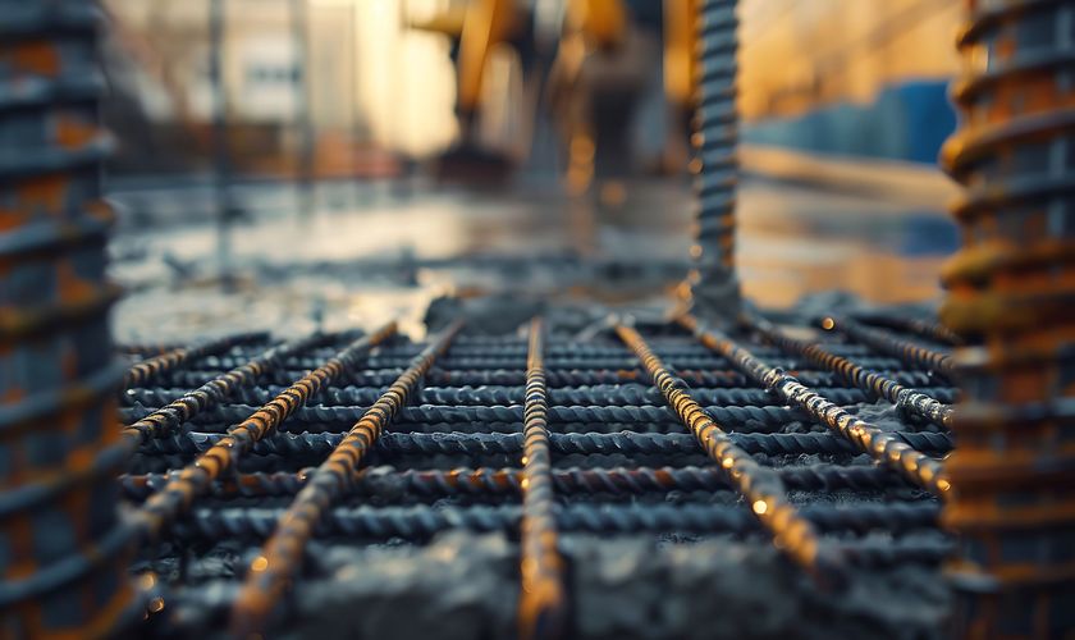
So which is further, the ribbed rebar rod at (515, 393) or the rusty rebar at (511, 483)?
the ribbed rebar rod

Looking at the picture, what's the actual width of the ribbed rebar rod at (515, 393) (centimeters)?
around 1.6 centimeters

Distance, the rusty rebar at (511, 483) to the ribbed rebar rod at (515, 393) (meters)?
around 0.341 meters

